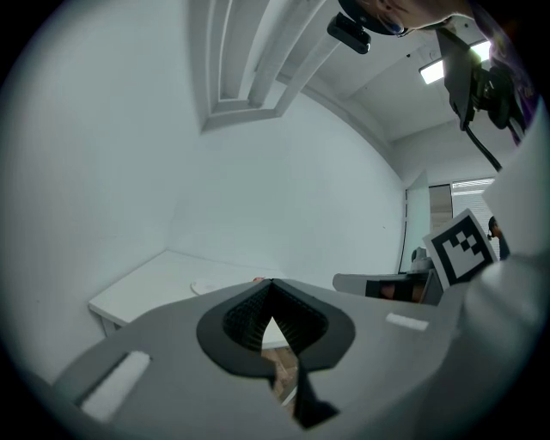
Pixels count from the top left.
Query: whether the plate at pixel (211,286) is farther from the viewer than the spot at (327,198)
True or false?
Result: false
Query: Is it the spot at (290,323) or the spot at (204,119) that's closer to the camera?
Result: the spot at (290,323)
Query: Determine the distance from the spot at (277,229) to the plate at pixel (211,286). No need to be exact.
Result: 58 centimetres
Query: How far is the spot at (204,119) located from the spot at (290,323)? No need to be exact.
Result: 111 centimetres
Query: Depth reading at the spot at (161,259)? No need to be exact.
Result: 53 centimetres
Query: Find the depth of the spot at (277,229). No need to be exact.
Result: 93 centimetres
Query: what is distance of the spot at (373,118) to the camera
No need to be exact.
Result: 181 centimetres
